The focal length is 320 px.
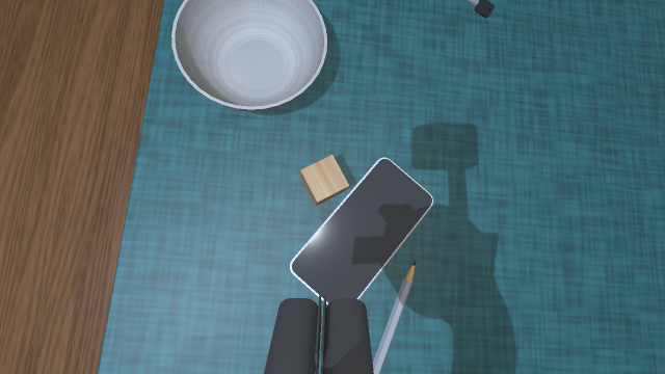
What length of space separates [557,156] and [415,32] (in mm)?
223

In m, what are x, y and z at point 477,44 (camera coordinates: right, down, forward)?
(0.177, -0.175, 0.396)

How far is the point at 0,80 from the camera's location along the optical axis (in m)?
0.97

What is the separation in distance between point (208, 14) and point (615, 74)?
0.49 m

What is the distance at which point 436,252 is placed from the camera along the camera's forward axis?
13.67 inches

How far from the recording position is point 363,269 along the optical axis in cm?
32.8

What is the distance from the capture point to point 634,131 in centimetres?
39.8

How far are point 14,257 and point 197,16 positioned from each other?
3.289 feet

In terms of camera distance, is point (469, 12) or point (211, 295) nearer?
point (211, 295)

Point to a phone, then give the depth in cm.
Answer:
(362, 233), 33.4 cm

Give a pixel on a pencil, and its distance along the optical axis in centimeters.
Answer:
[393,321], 32.1 centimeters

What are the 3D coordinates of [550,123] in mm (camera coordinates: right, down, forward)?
(261, -76, 388)

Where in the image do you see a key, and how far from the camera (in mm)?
[482,7], 401 mm

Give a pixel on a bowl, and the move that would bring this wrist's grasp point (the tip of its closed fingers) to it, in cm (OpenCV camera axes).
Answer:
(249, 50), offset (-8.8, -19.2, 24.9)

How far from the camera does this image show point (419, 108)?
37.3 cm

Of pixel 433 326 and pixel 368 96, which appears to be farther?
pixel 368 96

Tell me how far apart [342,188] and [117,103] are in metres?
0.99

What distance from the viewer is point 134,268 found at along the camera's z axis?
0.31 meters

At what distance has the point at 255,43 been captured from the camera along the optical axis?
362 millimetres

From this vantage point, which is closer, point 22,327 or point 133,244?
point 133,244

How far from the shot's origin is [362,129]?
362 millimetres

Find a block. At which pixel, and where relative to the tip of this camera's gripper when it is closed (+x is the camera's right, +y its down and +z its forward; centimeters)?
(323,180), offset (-0.5, -4.7, 20.1)
